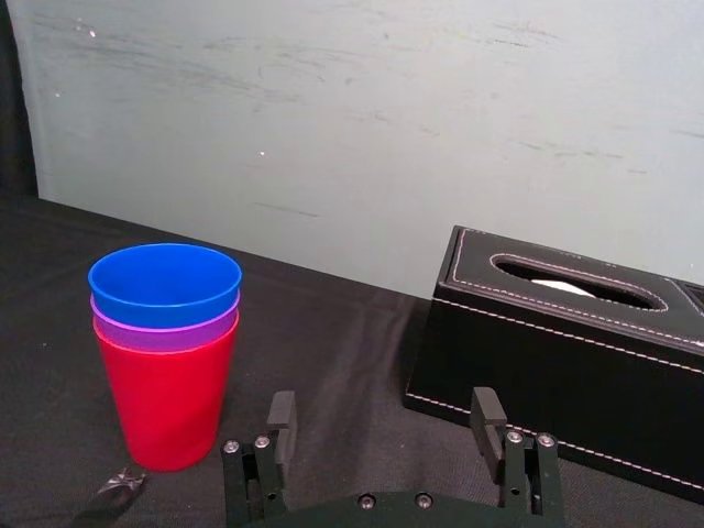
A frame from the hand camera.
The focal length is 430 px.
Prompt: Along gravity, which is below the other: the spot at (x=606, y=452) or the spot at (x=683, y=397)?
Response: the spot at (x=606, y=452)

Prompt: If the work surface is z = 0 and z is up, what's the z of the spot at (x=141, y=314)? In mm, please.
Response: 100 millimetres

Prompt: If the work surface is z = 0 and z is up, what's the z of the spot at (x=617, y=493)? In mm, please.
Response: 0 millimetres

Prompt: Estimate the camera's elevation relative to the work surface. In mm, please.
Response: 203 millimetres

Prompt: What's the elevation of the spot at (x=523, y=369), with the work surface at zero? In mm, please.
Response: 56 millimetres

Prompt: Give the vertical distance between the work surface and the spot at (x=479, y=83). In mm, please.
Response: 203 millimetres

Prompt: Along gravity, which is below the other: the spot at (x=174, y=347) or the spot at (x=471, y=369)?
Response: the spot at (x=471, y=369)

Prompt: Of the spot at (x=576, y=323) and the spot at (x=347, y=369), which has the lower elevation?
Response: the spot at (x=347, y=369)

